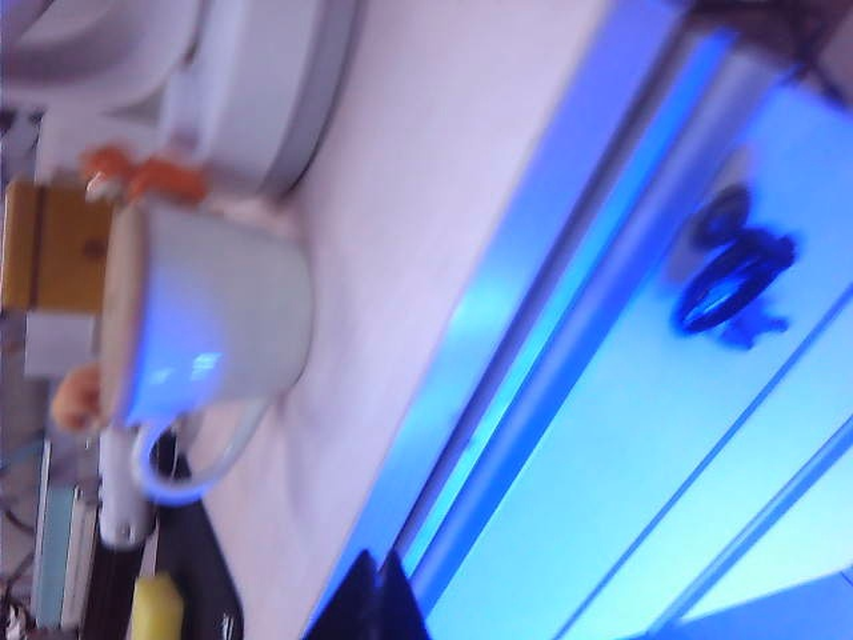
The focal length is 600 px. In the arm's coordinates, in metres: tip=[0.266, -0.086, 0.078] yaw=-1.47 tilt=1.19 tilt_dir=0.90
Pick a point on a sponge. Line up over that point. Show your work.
Sponge: pixel (157, 603)
Where the gripper would land: (648, 527)
Offset right in the image ≈ -0.415 m
Offset up in the image ≈ -0.119 m
Image right, in the arm's axes = (cos(yaw), sin(yaw)) = (cos(-1.47), sin(-1.47)) = (0.101, -0.995)
Image up, in the arm's axes = (-sin(yaw), cos(yaw)) = (0.995, 0.101)
Move = offset right × image right + offset up × image up = -0.415 × (0.101, -0.995) + (-0.119) × (0.995, 0.101) = (-0.160, 0.401) m
Target = tip + move = (0.266, -0.086) + (-0.160, 0.401) = (0.106, 0.315) m
Length of the move = √((-0.160)² + 0.401²) = 0.432 m
Lined up already (within 0.02 m)? 0.432 ≥ 0.02, so no
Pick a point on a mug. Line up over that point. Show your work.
Mug: pixel (205, 323)
Where the gripper would land: (648, 527)
Offset right in the image ≈ -0.169 m
Offset up in the image ≈ 0.056 m
Image right, in the arm's axes = (cos(yaw), sin(yaw)) = (cos(-1.47), sin(-1.47)) = (0.101, -0.995)
Image up, in the arm's axes = (-sin(yaw), cos(yaw)) = (0.995, 0.101)
Move = offset right × image right + offset up × image up = -0.169 × (0.101, -0.995) + 0.056 × (0.995, 0.101) = (0.039, 0.174) m
Target = tip + move = (0.266, -0.086) + (0.039, 0.174) = (0.305, 0.088) m
Length of the move = √(0.039² + 0.174²) = 0.178 m
Lined up already (within 0.02 m)? 0.178 ≥ 0.02, so no
